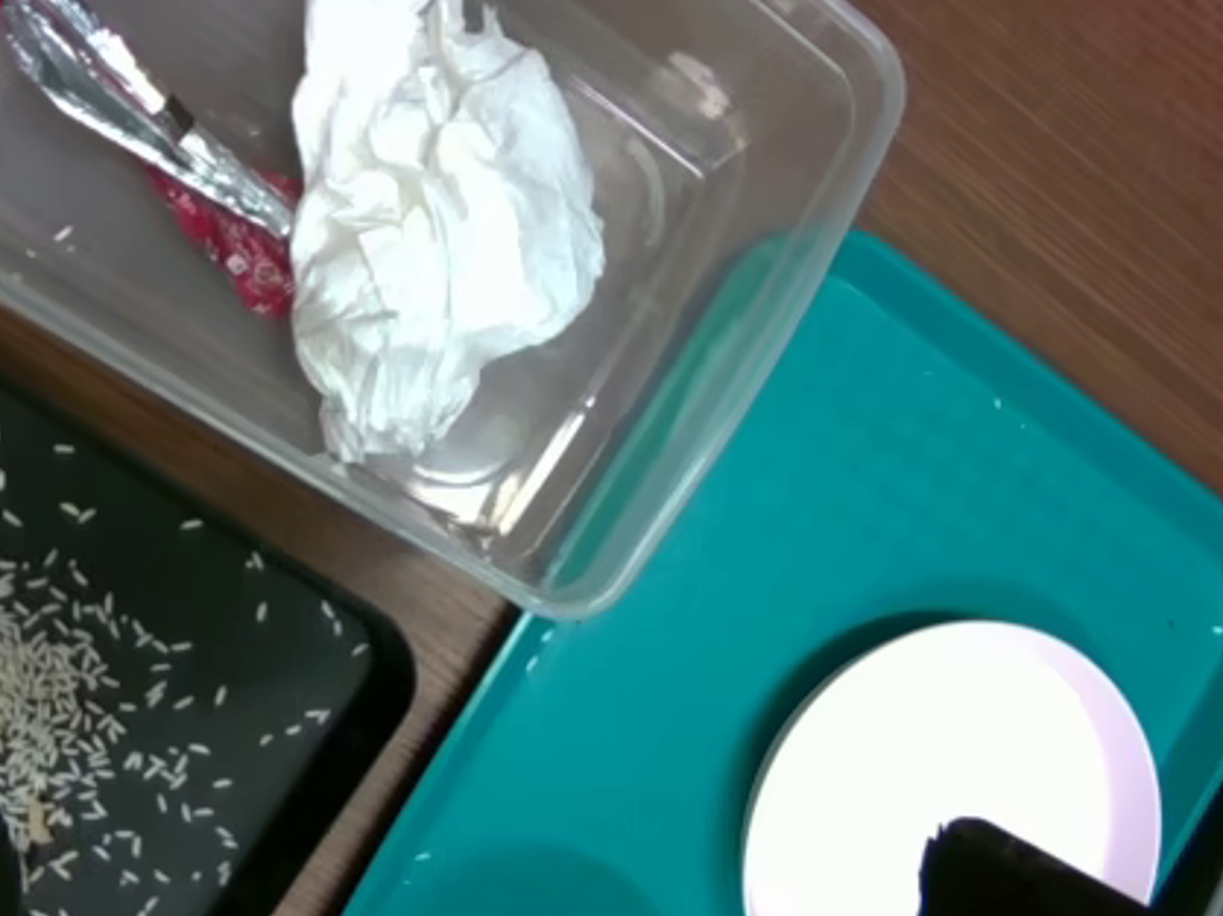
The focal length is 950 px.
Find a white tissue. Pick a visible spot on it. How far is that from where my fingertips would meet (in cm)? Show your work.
Where the fingertips would meet: at (466, 858), depth: about 9.5 cm
White tissue: at (449, 226), depth: about 29.4 cm
Forward = object depth - fingertip depth = 29.4 - 9.5 = 19.9 cm
Right of the fingertips: about -0.7 cm
Down from the fingertips: about -12.5 cm
Straight-line distance = sqrt(forward^2 + right^2 + down^2) = sqrt(19.9^2 + (-0.7)^2 + (-12.5)^2) = 23.5 cm
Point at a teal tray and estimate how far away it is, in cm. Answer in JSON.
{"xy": [928, 493], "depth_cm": 38.5}
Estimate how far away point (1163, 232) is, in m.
0.401
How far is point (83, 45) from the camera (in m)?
0.266
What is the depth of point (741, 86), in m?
0.309
